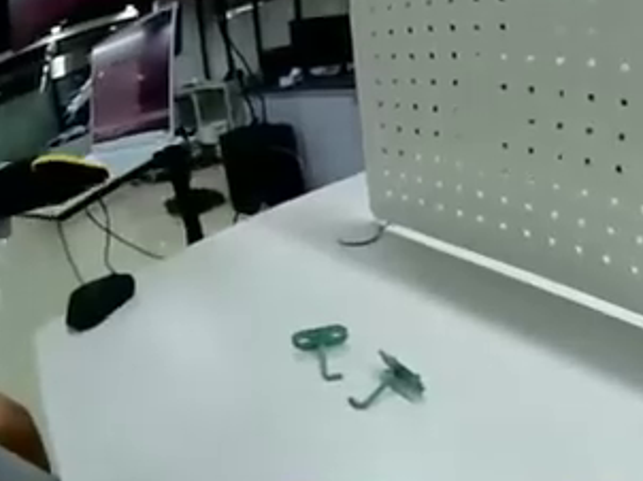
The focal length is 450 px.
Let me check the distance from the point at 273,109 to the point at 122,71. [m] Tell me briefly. Between the point at 273,109 and the point at 122,71, the distance is 2.056 metres.
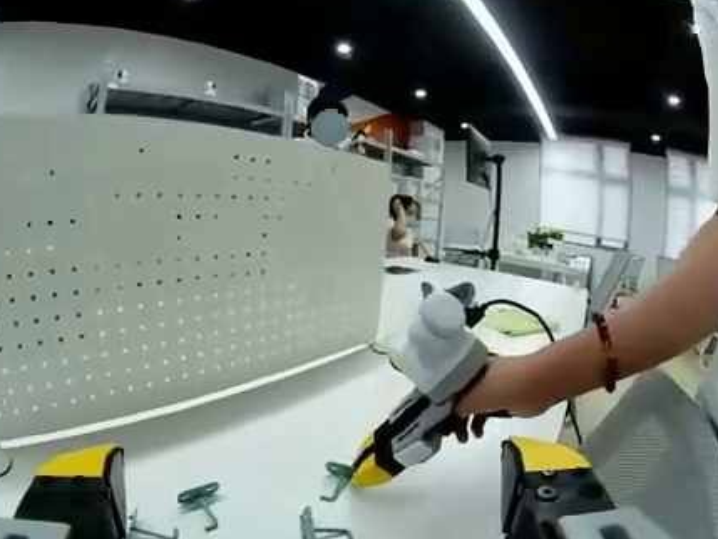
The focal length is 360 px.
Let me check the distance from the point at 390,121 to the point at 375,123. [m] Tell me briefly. Between the point at 390,121 and the point at 375,123, the distance is 0.345 metres.
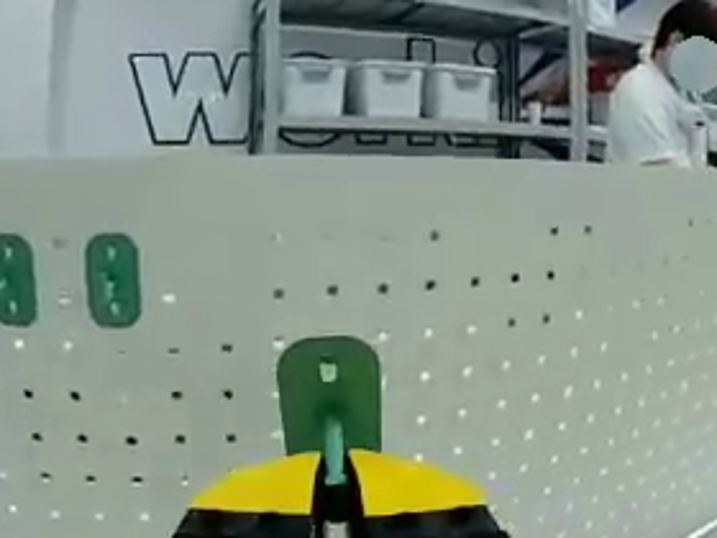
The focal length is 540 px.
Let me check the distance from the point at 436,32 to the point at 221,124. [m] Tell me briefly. Between the point at 436,32 and the point at 221,124, the distance is 1.258 metres.
